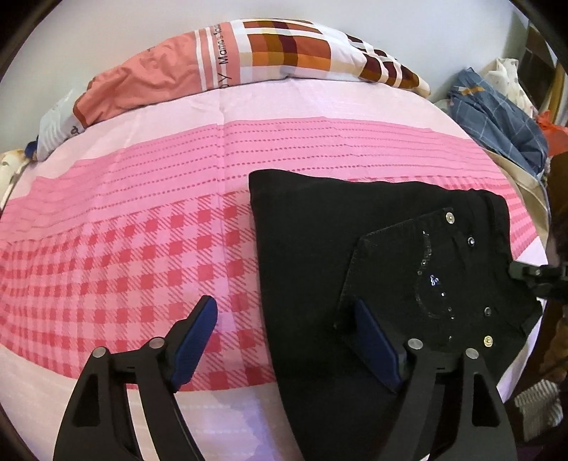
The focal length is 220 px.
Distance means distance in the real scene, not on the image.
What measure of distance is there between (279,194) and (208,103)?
0.875 feet

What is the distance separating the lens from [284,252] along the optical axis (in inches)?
5.08

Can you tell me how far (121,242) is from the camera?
160 millimetres

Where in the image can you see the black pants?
(355,241)

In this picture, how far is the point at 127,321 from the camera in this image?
0.13 meters

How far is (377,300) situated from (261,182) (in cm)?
11.1

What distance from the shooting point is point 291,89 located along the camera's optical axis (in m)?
0.33

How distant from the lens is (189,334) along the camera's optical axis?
79 millimetres

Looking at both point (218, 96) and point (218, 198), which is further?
point (218, 96)

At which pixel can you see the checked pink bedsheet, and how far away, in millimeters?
(124,255), 154 millimeters

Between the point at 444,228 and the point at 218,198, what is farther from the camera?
the point at 218,198

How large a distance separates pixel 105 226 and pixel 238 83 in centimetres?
33.3

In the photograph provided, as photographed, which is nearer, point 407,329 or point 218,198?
point 407,329

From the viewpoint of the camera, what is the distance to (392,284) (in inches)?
4.75

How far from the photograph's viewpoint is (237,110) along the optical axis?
0.902 feet

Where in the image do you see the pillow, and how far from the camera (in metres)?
[249, 53], 0.276 metres

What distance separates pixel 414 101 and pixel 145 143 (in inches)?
22.77

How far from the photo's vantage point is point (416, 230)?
13.6 cm

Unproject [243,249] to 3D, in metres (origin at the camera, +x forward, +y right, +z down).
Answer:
(0.167, -0.031, 0.007)

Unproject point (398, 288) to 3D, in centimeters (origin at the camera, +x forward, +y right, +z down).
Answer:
(12.0, 7.1, 3.0)
